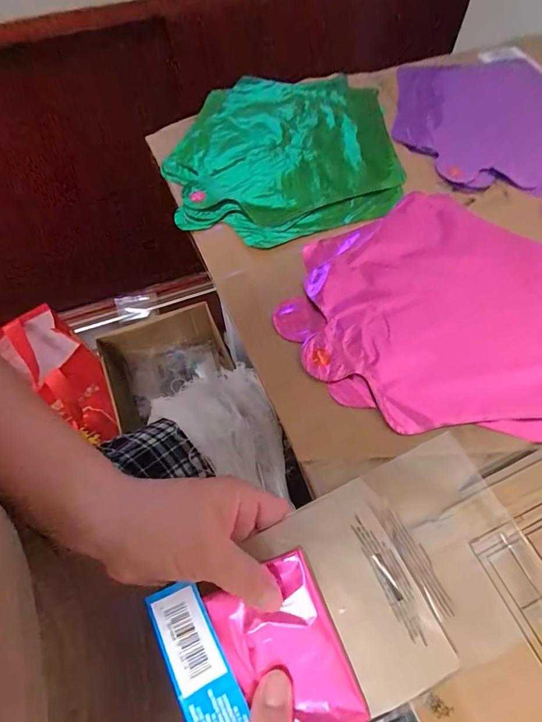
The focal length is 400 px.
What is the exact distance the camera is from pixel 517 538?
264 mm

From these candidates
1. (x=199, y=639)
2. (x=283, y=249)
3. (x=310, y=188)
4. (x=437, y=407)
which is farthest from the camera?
(x=310, y=188)

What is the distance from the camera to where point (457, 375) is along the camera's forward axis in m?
0.315

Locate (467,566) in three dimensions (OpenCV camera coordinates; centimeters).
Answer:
(12.5, 13.1, 25.7)

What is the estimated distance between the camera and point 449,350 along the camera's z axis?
12.82 inches

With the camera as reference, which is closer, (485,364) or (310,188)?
(485,364)

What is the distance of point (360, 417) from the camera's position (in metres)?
0.299

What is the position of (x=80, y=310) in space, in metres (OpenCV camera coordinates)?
(-0.575, -0.152, 1.216)

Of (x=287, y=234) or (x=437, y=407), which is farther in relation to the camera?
(x=287, y=234)

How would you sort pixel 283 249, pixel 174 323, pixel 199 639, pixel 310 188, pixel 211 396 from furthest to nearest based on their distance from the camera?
1. pixel 174 323
2. pixel 211 396
3. pixel 310 188
4. pixel 283 249
5. pixel 199 639

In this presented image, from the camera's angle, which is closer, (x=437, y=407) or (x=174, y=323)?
(x=437, y=407)

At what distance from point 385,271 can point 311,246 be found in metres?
0.071

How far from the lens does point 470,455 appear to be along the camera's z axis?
0.290 metres

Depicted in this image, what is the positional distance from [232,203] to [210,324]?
1.789 ft

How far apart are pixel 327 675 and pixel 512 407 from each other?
22.0 cm

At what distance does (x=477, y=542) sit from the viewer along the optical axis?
26.3cm

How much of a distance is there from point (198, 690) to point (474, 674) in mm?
158

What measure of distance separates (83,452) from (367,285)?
0.259 meters

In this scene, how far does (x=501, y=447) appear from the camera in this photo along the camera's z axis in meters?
0.293

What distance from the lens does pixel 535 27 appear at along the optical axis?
2.056 feet

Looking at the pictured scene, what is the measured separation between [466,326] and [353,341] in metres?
0.099

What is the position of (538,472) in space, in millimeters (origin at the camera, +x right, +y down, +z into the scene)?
(188, 78, 283)

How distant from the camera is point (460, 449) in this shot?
291mm
